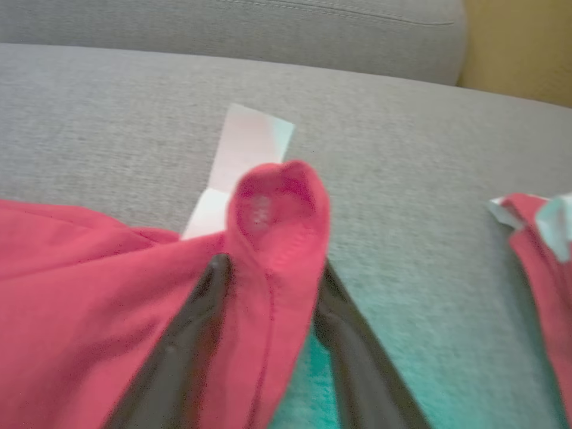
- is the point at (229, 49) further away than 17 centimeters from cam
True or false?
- true
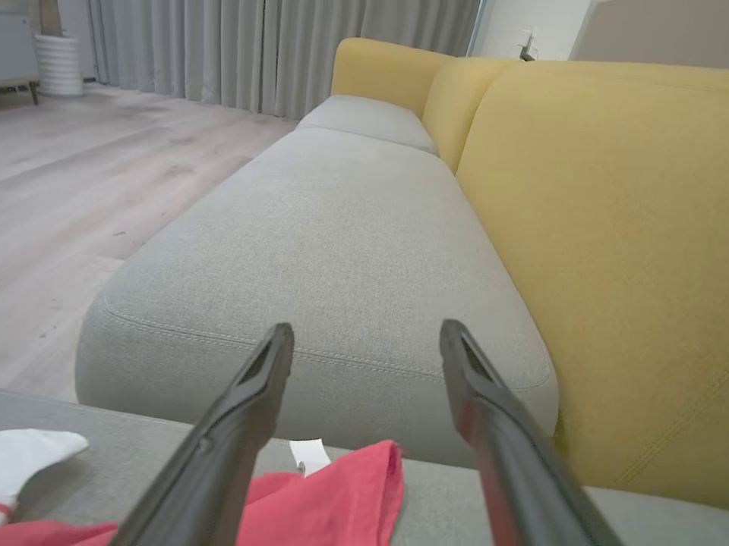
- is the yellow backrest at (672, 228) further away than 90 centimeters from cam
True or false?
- false
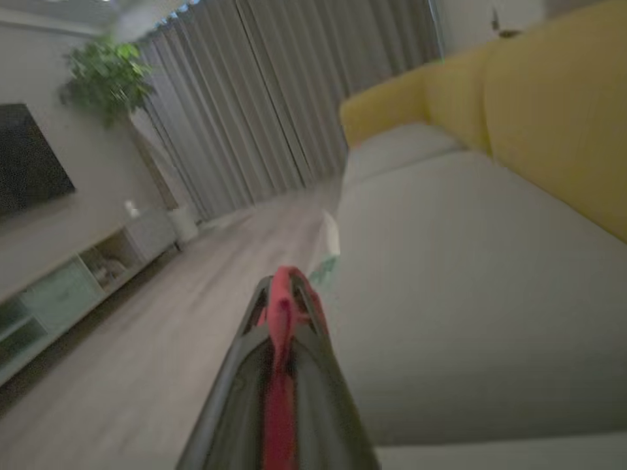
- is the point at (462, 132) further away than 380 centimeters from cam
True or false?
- false
